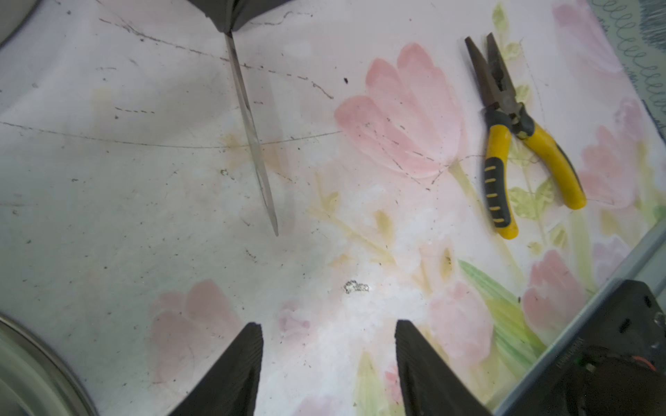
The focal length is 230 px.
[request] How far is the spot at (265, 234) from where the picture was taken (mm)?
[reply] 155 mm.
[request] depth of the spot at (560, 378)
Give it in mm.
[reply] 178 mm.
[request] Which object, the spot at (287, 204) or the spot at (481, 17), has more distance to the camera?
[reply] The spot at (481, 17).
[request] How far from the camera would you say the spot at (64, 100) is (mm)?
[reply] 139 mm.
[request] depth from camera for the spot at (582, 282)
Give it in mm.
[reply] 206 mm.
